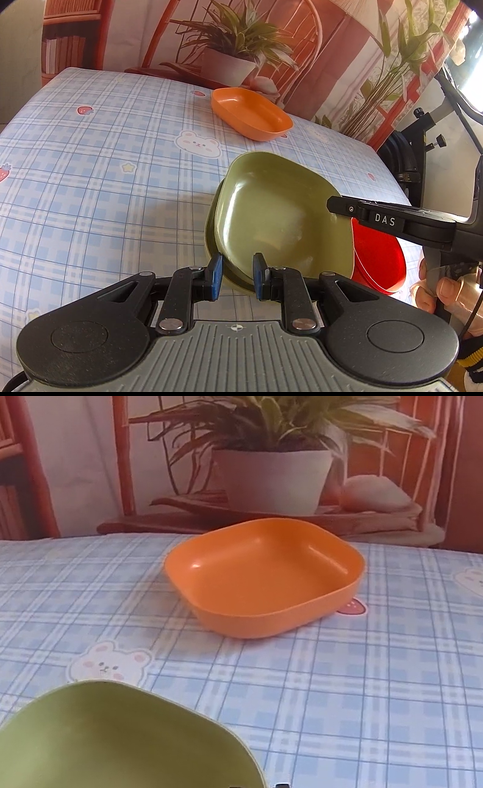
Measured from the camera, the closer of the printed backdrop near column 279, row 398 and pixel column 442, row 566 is pixel column 442, row 566.
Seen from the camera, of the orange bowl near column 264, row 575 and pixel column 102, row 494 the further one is pixel column 102, row 494.
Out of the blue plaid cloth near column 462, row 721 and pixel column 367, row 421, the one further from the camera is pixel column 367, row 421.
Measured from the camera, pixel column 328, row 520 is 57.5 cm away.
